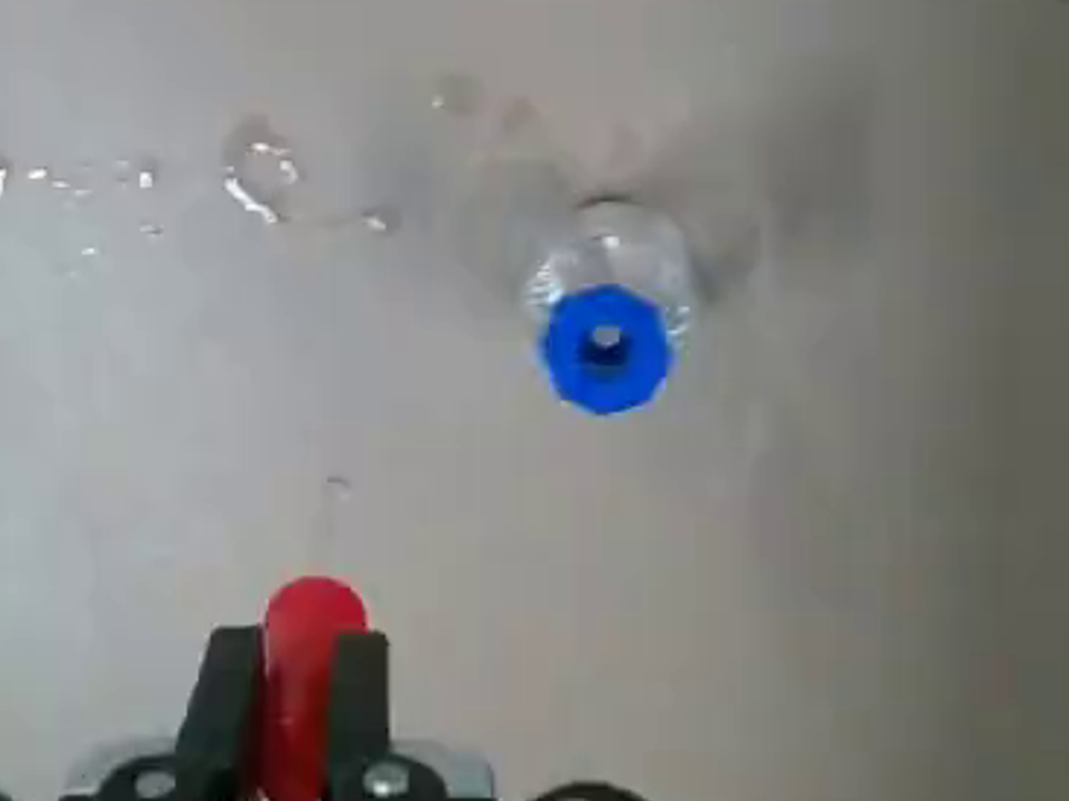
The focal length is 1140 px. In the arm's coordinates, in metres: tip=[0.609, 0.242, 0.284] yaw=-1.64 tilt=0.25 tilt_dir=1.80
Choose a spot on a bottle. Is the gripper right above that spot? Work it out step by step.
Bottle: at (606, 328)
Where the gripper would land: (520, 298)
Gap right in the picture ≈ 0.034 m
Gap up in the picture ≈ 0.009 m (measured in the arm's xy plane; from this camera angle, the point appears below the landing spot)
Picture right, in the arm's axes = (cos(yaw), sin(yaw)) = (cos(-1.64), sin(-1.64)) = (-0.069, -0.998)
Picture up, in the arm's axes = (-sin(yaw), cos(yaw)) = (0.998, -0.069)
Move = gap right · picture right + gap up · picture up = 0.034 · (-0.069, -0.998) + 0.009 · (0.998, -0.069) = (0.007, -0.035) m
Goal = tip + move = (0.609, 0.242) + (0.007, -0.035) = (0.616, 0.207) m
Distance to move = √(0.007² + (-0.035)²) = 0.036 m
Lined up (within 0.02 m)? 0.036 ≥ 0.02, so no
